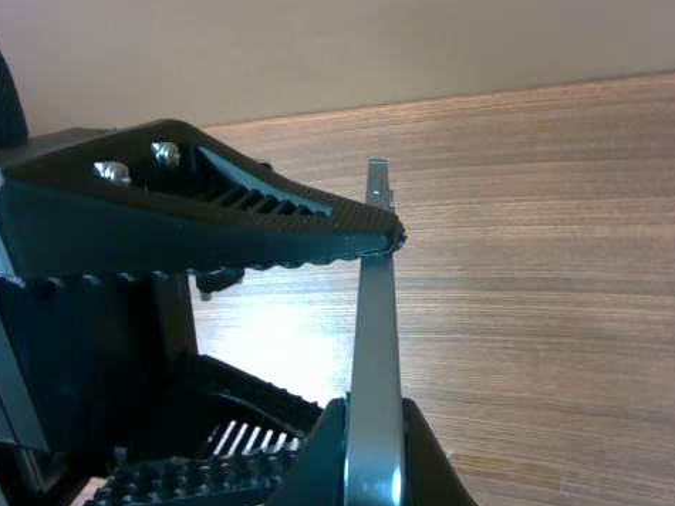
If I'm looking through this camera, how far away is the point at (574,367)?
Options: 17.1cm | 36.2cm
36.2cm

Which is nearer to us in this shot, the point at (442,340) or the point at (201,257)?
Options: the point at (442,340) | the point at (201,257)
the point at (201,257)

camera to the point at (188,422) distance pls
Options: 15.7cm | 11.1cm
15.7cm

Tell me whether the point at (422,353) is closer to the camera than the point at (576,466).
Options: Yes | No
No

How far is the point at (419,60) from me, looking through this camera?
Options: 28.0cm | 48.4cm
48.4cm

